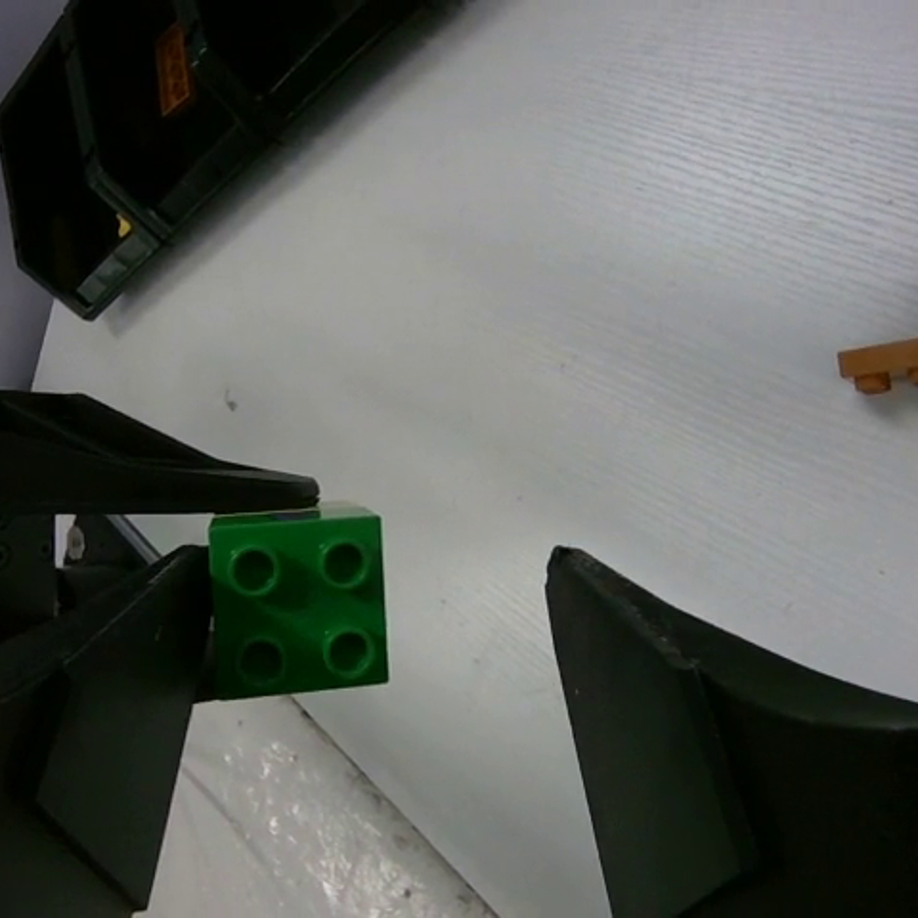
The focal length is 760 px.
If you stood in front of the camera facing into its lens, which hand would be on the side of the green square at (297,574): right or left? right
Would you need to subtract from the green square's x-coordinate to reach the centre's x? no
